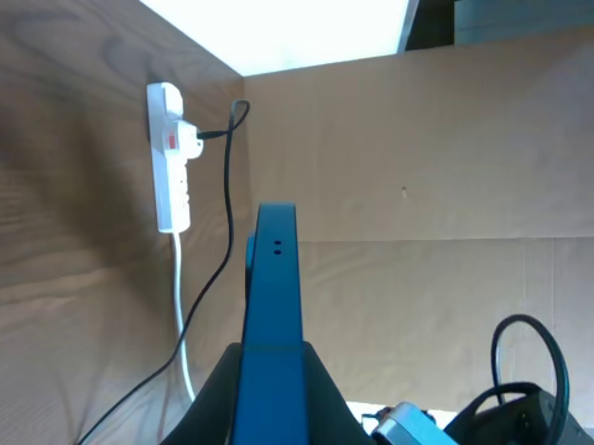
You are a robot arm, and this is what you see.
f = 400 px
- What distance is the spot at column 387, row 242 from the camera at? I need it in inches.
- Approx. 37.0 inches
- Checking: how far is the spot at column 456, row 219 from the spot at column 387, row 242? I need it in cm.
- Approx. 15.1 centimeters
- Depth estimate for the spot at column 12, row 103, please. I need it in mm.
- Approx. 312 millimeters
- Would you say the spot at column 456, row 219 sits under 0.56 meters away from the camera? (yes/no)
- No
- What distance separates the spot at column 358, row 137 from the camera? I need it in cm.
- Approx. 91.7 centimeters
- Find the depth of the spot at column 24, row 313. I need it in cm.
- Approx. 31.7 centimeters
